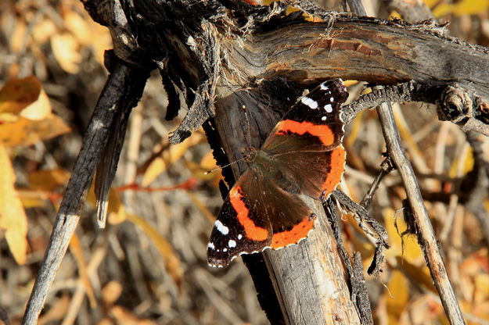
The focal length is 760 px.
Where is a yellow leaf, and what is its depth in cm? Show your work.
Location: (161, 248)
Edges: (132, 214), (182, 278)
Size in pixels = √((182 - 132)² + (278 - 214)²) = 81 px
Real size ≈ 2.8 cm
Distance from the camera = focal length × real size / size in pixels = 760 × 2.8 / 81 = 26.3 cm
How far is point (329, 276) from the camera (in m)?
0.16
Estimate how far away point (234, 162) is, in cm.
17.1
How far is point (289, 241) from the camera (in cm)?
16.5
